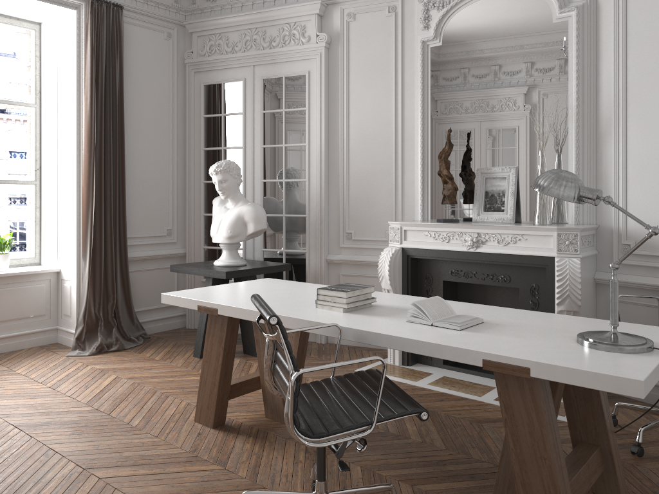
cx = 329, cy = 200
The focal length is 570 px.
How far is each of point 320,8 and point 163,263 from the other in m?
2.92

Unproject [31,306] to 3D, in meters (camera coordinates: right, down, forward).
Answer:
(-2.67, 0.95, 5.09)

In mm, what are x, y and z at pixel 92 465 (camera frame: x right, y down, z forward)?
(-1174, 1310, 2816)

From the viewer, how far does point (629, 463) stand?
9.32 feet

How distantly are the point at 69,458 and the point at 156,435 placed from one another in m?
0.45

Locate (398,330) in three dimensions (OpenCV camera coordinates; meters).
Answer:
(0.30, 0.56, 2.46)

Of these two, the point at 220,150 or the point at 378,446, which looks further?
the point at 220,150

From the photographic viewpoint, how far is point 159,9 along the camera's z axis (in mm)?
5683

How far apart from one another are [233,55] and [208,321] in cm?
315

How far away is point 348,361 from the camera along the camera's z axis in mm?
1959

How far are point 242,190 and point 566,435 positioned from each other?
3.56m

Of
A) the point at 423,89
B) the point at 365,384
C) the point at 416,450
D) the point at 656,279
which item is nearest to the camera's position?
the point at 365,384

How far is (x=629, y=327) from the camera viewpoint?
8.27 ft

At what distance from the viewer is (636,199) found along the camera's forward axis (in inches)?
148

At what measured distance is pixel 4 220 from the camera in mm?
7768

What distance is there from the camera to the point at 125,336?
5145 mm

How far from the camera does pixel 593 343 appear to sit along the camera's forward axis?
85.0 inches

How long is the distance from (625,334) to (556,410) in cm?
44

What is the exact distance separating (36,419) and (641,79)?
4.37 metres

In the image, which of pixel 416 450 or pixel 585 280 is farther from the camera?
pixel 585 280

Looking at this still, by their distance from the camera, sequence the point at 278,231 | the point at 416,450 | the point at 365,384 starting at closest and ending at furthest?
the point at 365,384
the point at 416,450
the point at 278,231

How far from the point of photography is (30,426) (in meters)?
3.31

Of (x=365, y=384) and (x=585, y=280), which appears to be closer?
(x=365, y=384)
